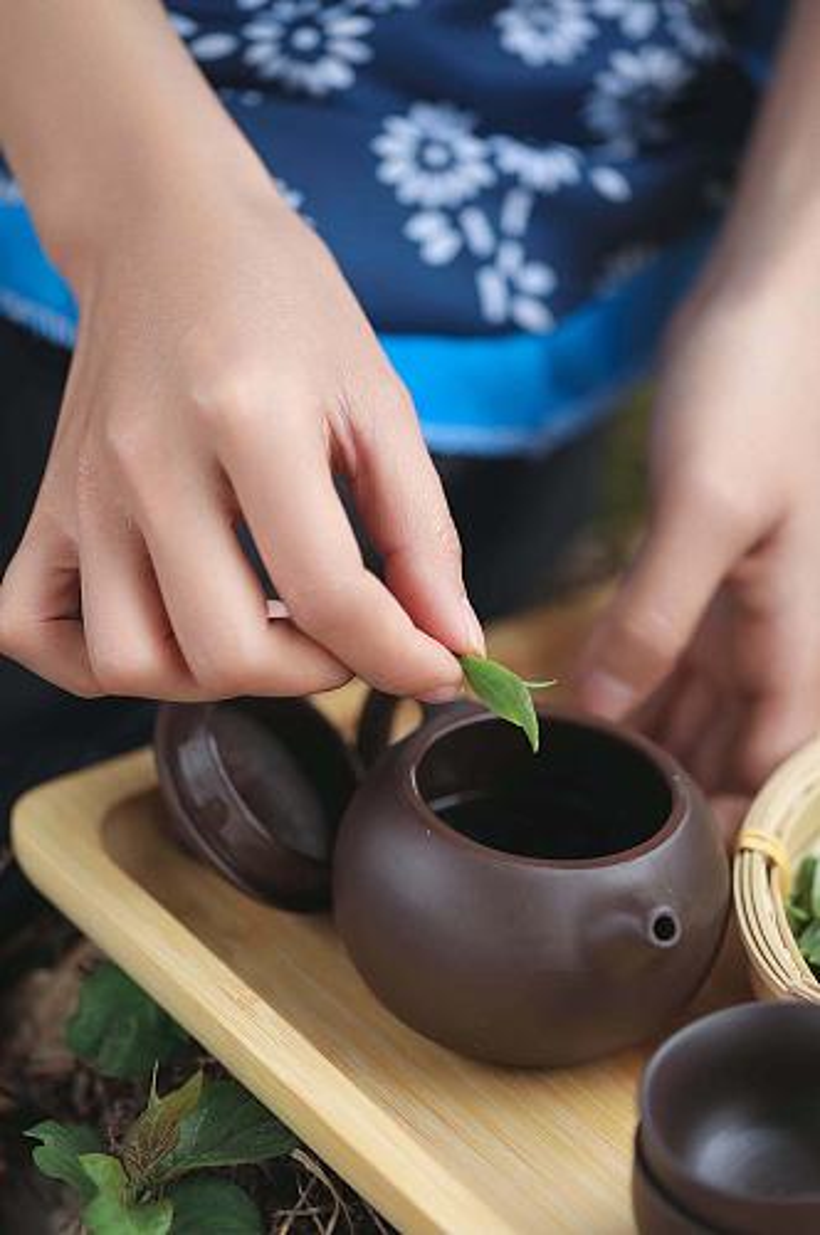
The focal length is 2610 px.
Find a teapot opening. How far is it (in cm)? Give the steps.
Position in the image: (544, 789)
Edges: (416, 774), (673, 806)
Size in pixels = √((673 − 416)² + (806 − 774)²) = 259 px
Physical size ≈ 6.2 cm
Distance from the camera = focal length × physical size / size in pixels = 2610 × 6.2 / 259 = 62.5 cm
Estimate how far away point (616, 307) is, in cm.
78.5
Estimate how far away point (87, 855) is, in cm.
65.4
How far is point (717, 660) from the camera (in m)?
0.711
